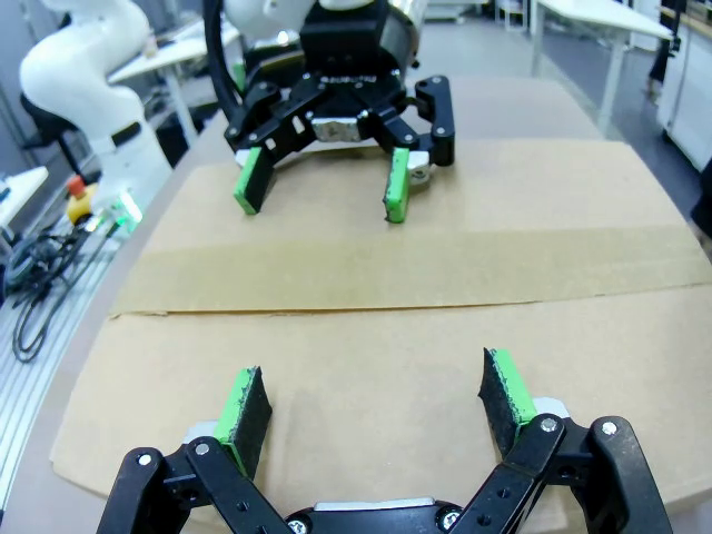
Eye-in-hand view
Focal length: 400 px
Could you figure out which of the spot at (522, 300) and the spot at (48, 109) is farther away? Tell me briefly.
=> Looks like the spot at (48, 109).
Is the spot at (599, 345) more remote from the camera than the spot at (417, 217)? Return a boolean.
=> False
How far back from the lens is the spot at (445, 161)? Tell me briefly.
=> 23.6 centimeters from the camera.
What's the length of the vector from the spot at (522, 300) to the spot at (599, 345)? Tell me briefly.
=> That's roughly 4.2 centimeters.
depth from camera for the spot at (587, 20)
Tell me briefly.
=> Roughly 109.6 centimeters from the viewpoint.
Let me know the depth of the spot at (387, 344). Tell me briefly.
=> Its depth is about 17.1 centimeters.
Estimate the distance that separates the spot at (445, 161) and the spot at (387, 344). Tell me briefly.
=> About 12.4 centimeters apart.
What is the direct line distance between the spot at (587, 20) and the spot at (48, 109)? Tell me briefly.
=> approx 160.4 centimeters
